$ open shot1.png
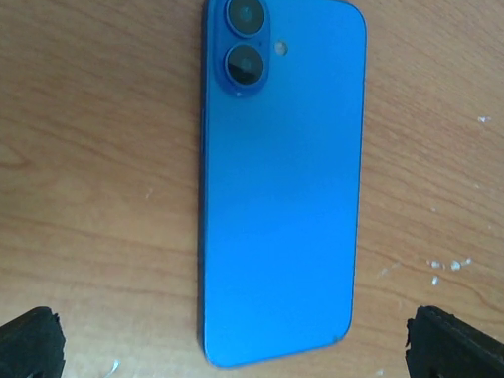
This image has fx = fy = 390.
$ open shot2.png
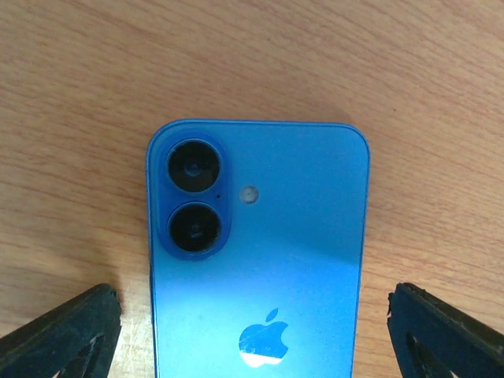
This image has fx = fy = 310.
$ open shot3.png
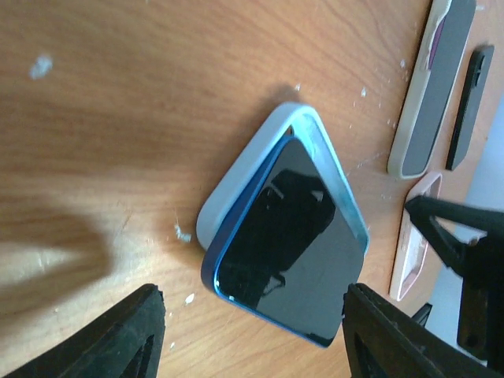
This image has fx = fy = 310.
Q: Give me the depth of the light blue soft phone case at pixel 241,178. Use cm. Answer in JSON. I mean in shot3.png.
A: {"answer_cm": 11.7}
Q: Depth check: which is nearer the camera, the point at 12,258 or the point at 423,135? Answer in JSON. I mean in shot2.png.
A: {"answer": "point at 12,258"}
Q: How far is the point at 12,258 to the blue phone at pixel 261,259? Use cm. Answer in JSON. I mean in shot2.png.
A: {"answer_cm": 7.3}
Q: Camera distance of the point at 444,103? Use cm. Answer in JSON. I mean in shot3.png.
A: {"answer_cm": 26.9}
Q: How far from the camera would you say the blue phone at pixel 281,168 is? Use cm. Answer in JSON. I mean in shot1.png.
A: {"answer_cm": 15.3}
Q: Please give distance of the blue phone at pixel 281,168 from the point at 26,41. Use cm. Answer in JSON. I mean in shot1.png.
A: {"answer_cm": 9.7}
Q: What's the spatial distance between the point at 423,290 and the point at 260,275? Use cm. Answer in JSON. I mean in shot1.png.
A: {"answer_cm": 10.2}
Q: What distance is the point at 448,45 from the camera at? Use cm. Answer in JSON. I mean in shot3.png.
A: {"answer_cm": 23.5}
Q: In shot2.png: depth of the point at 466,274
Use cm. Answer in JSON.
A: {"answer_cm": 12.9}
